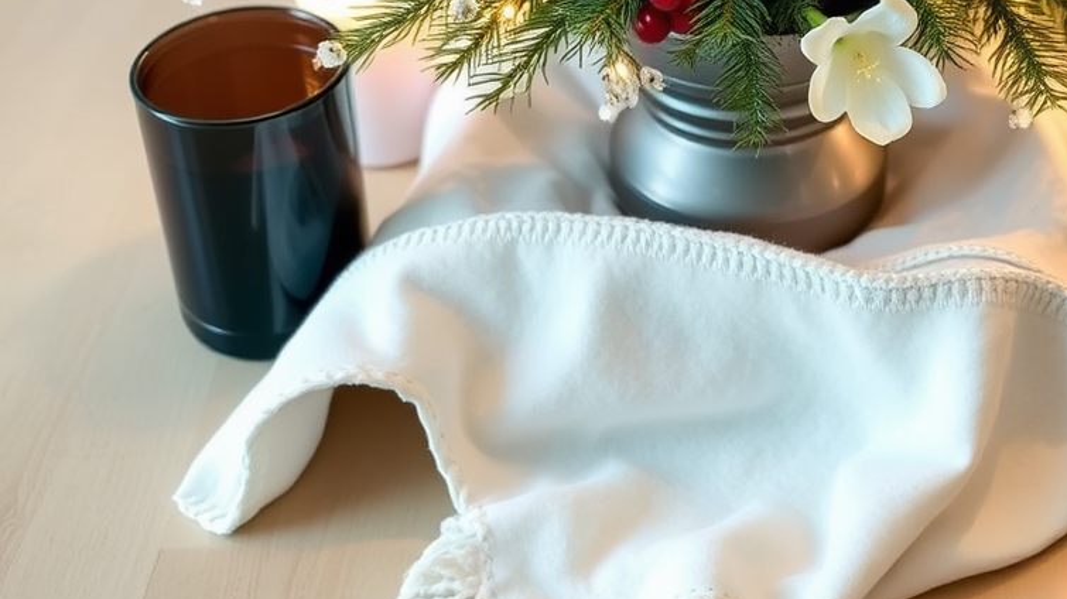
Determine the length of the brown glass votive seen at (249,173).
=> 12.0 centimetres
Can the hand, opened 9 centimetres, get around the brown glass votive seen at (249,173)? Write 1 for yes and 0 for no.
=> 1
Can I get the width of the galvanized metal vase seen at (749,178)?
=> 9.3 centimetres
